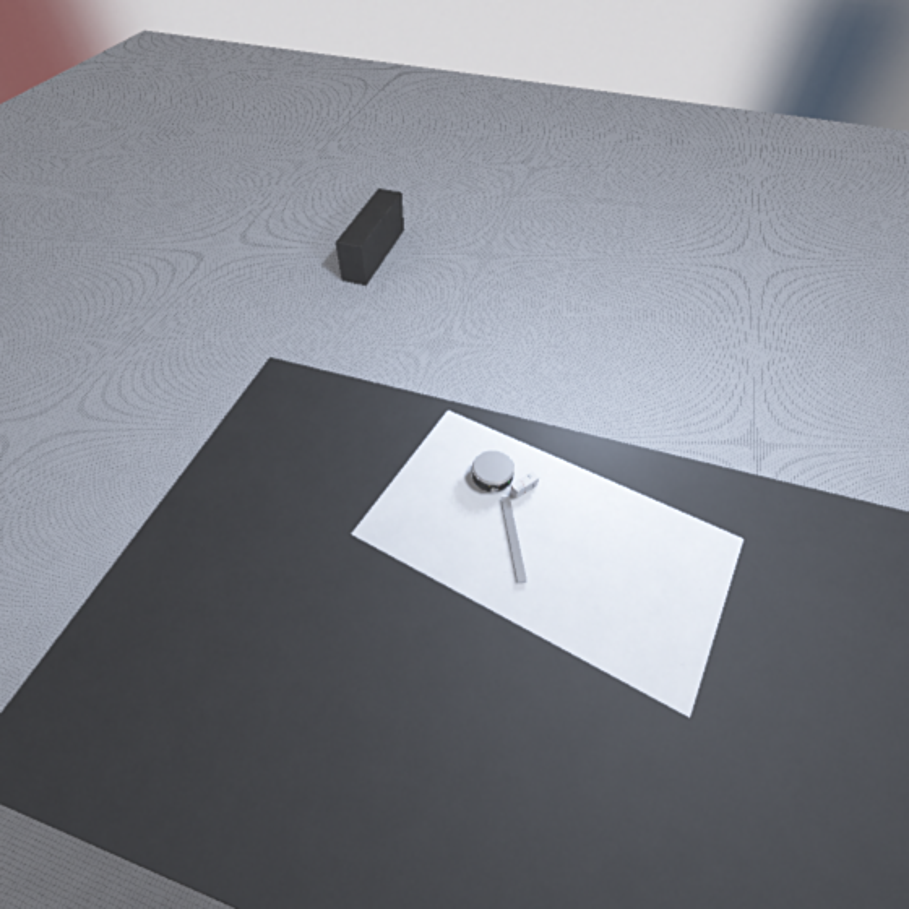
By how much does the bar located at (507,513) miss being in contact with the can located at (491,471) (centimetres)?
1.5cm

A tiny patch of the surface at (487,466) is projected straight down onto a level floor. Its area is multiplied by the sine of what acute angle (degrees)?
90°

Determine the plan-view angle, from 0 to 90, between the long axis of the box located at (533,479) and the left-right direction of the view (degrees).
36°

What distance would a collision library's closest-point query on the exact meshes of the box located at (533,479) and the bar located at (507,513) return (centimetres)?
1.0cm

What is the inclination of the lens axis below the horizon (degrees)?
52°

